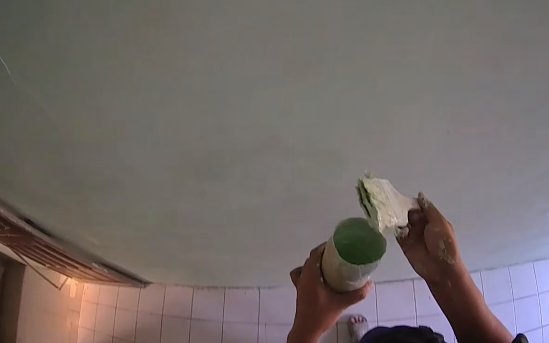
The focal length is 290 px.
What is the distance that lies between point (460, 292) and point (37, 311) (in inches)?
119.27

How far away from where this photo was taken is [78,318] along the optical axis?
1.638 metres

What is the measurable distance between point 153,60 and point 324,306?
0.543m

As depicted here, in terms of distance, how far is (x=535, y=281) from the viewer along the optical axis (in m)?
1.064

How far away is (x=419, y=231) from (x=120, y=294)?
2058mm

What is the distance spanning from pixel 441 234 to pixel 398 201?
0.076 m

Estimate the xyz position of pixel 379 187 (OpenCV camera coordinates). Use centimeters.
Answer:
(12.9, 1.8, 33.9)

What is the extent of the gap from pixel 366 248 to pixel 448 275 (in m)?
0.164

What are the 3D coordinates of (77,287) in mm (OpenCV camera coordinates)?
(-1671, 894, 1831)

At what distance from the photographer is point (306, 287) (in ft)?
1.386

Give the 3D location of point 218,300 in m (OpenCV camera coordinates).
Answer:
(-0.337, 0.745, 1.537)

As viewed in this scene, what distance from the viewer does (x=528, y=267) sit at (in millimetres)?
1114

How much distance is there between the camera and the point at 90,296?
1747 millimetres

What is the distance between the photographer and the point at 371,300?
1.318 m

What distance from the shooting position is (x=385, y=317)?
4.234 feet

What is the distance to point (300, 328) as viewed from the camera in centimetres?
39.1

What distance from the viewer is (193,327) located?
1.464 meters
